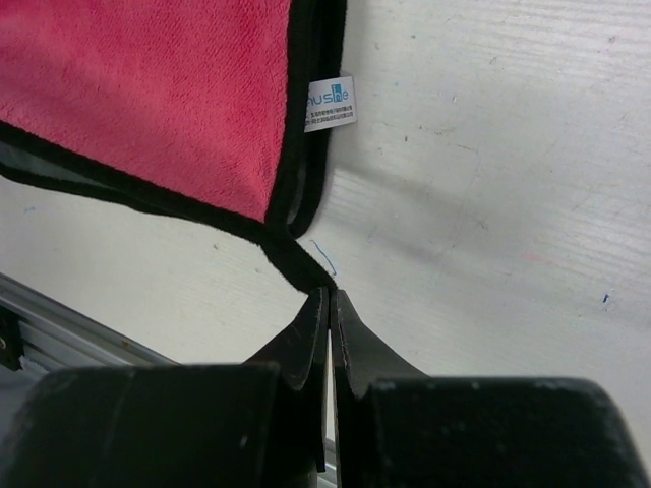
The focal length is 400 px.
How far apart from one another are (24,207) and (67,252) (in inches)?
2.01

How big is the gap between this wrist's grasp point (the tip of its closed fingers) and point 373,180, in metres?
0.074

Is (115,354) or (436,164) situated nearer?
(436,164)

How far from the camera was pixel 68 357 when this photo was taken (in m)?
0.372

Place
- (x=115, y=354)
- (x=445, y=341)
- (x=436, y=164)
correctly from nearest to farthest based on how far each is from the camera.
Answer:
(x=436, y=164) < (x=445, y=341) < (x=115, y=354)

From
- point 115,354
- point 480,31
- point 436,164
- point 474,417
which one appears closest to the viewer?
point 474,417

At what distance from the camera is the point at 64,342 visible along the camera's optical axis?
0.366 metres

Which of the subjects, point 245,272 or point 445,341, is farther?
point 245,272

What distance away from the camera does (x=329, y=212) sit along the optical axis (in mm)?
213

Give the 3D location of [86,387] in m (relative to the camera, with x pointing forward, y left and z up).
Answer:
(0.033, 0.021, -0.011)

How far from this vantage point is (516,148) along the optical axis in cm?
16.7

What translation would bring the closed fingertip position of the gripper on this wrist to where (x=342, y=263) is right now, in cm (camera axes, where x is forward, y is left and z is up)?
(7.2, -0.6, 1.1)

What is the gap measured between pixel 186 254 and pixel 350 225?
121mm

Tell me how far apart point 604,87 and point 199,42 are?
0.176 metres

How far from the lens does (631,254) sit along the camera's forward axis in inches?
6.46

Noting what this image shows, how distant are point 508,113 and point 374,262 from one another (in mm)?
94

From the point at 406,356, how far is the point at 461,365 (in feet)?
0.098

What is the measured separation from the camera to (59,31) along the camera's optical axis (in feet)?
0.721

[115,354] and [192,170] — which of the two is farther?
[115,354]

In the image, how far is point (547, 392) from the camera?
3.3 centimetres

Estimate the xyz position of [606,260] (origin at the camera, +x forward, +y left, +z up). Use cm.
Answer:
(16.8, -11.6, -0.4)

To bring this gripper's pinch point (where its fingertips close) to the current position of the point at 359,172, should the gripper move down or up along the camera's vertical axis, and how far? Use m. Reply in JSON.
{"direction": "up", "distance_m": 0.057}

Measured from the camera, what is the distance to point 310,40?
0.174m

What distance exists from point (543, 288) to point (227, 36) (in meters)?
0.188

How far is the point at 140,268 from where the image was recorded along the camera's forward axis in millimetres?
290

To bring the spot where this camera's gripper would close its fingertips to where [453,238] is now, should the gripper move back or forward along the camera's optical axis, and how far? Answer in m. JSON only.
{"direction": "forward", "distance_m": 0.042}

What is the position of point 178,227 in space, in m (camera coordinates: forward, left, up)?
(0.260, 0.101, 0.015)
